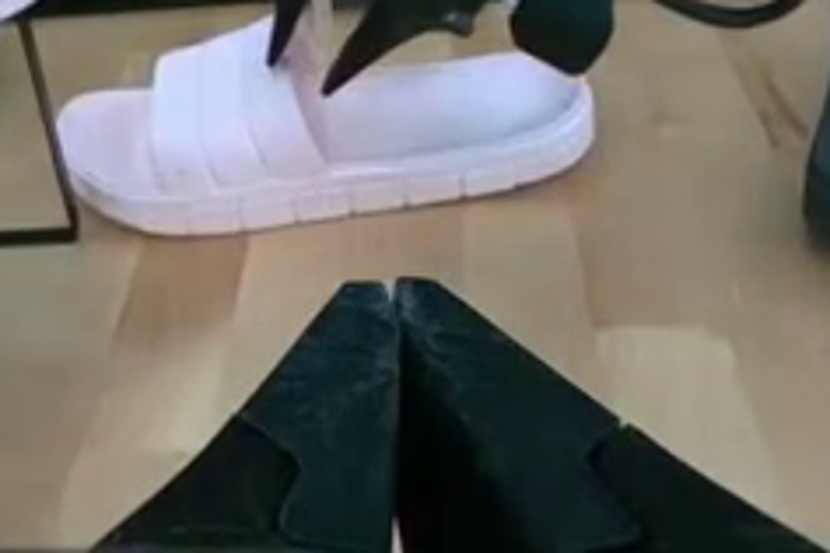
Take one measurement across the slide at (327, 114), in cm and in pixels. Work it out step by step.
Real size ~ 23.8 cm
Edge pixels: (65, 153), (581, 77)
Size in pixels = sqrt((581 - 65)**2 + (153 - 77)**2) = 522 px
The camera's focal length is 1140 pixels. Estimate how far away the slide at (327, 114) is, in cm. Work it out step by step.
Depth = focal length * real size / size in pixels = 1140 * 23.8 / 522 = 52.0 cm
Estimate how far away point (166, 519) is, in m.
0.062
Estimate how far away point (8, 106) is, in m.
0.629
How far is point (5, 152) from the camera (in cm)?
58.9
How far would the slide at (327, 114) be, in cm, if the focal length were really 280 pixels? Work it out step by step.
Depth = focal length * real size / size in pixels = 280 * 23.8 / 522 = 12.8 cm
